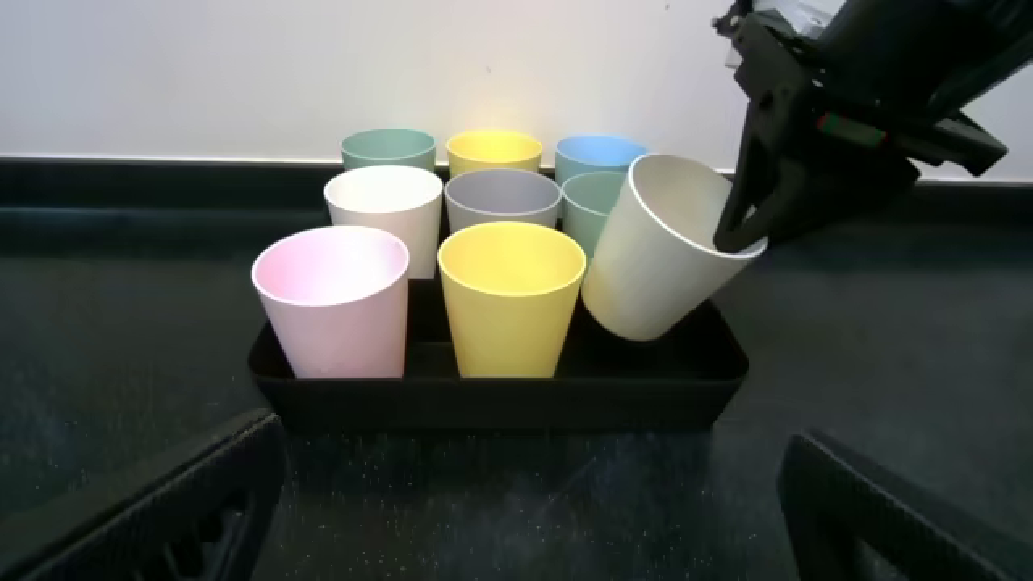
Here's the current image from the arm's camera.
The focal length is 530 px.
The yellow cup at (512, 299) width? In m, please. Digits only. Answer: 0.067
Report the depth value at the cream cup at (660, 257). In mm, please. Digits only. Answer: 237
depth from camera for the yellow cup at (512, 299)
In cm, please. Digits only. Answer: 24.5
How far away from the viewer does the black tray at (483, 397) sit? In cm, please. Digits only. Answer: 27.3
